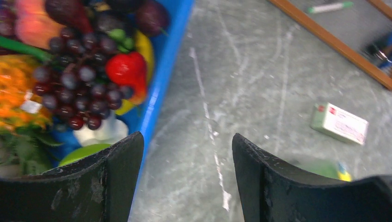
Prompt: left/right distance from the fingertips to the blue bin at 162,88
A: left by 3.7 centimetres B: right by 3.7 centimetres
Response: A

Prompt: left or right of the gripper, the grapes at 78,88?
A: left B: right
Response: A

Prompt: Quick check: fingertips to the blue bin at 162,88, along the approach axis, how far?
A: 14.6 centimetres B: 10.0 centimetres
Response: B

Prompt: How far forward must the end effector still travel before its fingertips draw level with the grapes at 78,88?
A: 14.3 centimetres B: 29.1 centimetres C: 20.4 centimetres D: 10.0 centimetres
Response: D

